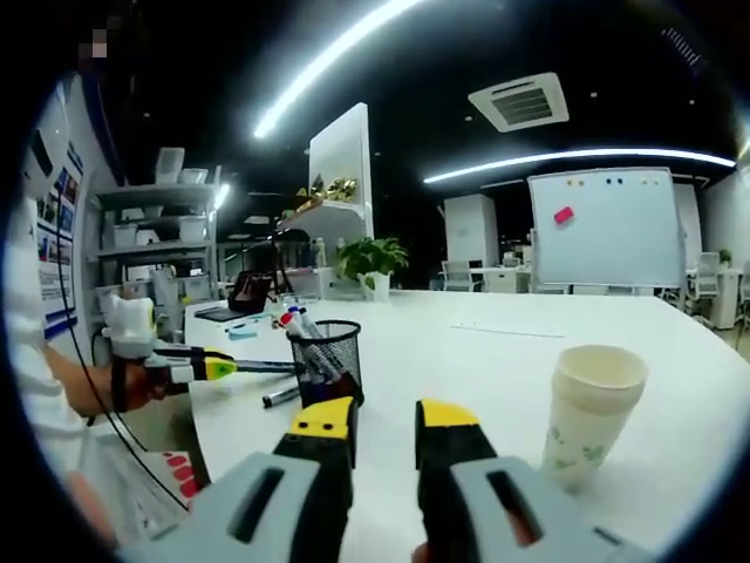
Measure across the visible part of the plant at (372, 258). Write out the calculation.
Physical size ≈ 30.2 cm
Opposite edges: (348, 276), (397, 241)
Apparent size = √((397 − 348)² + (276 − 241)²) = 60 px
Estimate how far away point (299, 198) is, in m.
1.270
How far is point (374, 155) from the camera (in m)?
3.699
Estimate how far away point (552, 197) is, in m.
1.040
